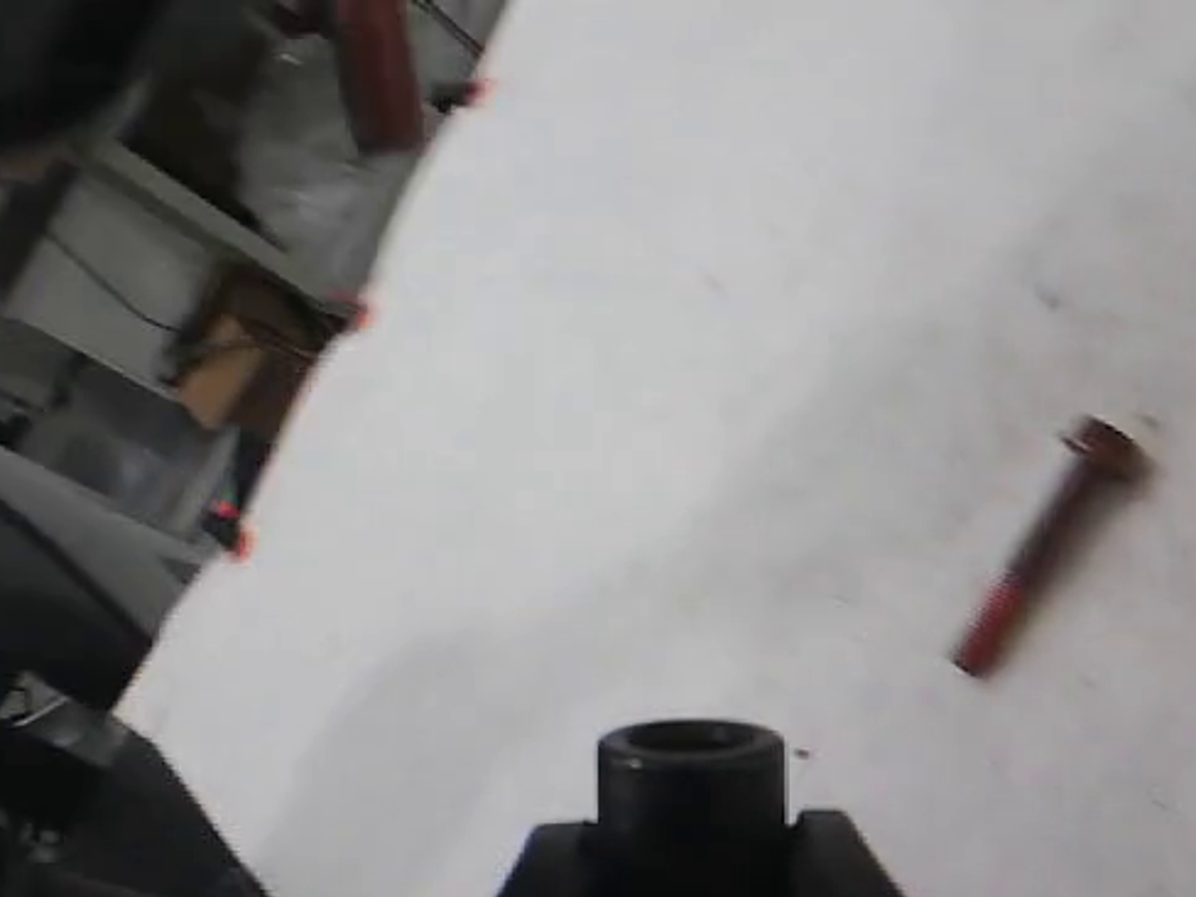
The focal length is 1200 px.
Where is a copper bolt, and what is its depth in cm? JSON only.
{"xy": [1104, 452], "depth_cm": 25.1}
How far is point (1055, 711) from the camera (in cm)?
24.7
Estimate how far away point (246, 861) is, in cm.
38.8
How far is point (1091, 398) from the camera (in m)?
0.26
